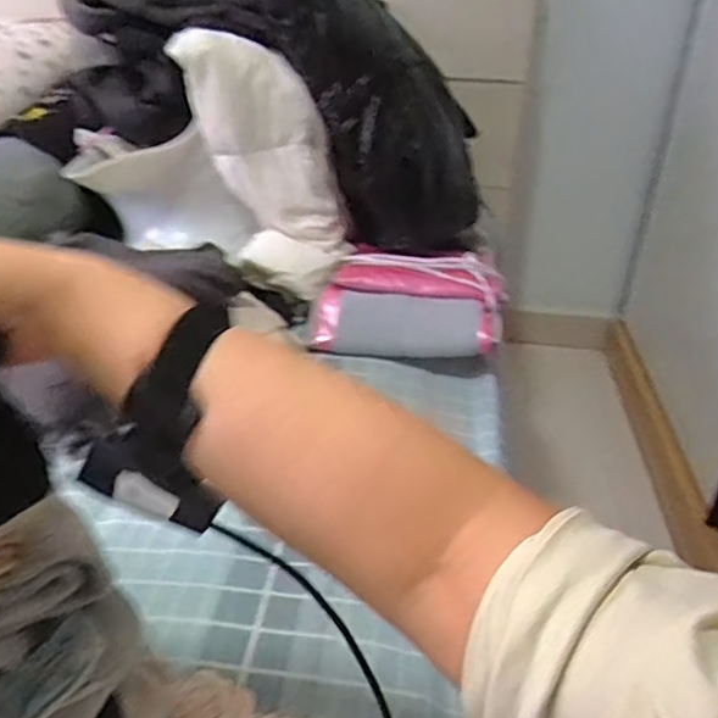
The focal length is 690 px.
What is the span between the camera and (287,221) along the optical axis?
1.014m

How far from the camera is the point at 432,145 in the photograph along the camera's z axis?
1.042m

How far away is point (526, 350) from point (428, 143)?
832mm

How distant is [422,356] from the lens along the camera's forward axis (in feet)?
3.059

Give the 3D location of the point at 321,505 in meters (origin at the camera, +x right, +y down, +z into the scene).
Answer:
(-0.016, 0.062, 0.290)

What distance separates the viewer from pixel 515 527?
27.4 cm

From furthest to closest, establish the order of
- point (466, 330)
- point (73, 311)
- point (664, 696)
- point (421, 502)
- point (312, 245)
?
1. point (312, 245)
2. point (466, 330)
3. point (73, 311)
4. point (421, 502)
5. point (664, 696)

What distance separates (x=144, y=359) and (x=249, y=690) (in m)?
0.329

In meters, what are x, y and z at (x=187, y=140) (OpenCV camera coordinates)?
(-0.249, -0.316, 0.992)

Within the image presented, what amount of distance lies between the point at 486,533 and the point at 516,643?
4.7 cm

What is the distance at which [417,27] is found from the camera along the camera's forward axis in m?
1.998

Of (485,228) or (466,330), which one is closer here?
(466,330)

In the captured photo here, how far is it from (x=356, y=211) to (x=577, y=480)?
975 mm

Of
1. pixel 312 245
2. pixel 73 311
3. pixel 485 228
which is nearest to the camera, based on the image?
pixel 73 311

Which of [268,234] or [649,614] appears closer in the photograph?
[649,614]

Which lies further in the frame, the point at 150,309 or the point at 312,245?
the point at 312,245

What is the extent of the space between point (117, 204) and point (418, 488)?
3.133 feet

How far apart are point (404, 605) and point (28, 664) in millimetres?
221

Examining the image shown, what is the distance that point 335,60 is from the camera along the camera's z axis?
0.955 meters

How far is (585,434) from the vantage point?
166.5 cm

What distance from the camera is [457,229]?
1.133 metres

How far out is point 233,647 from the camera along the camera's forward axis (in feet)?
1.802

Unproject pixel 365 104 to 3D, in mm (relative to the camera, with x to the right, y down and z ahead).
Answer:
(9, -358, 965)
